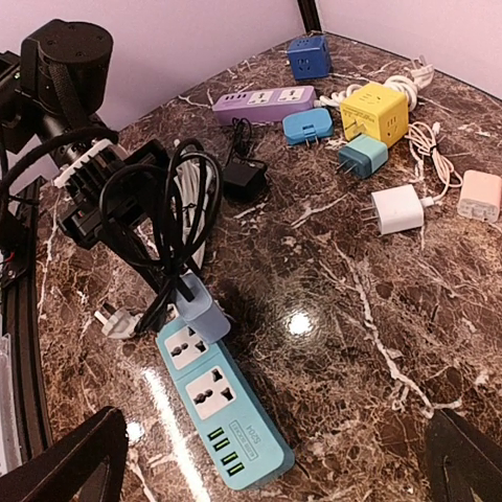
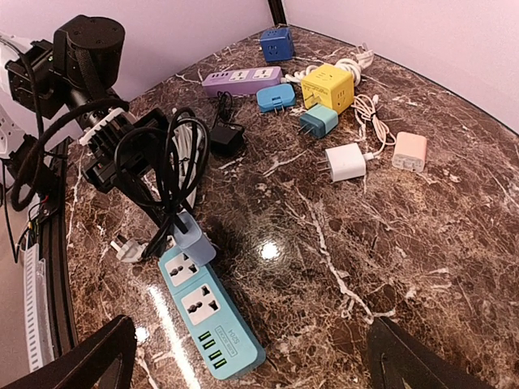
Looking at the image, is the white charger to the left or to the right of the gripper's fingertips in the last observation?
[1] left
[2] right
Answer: 2
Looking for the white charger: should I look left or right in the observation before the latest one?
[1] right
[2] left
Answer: 1
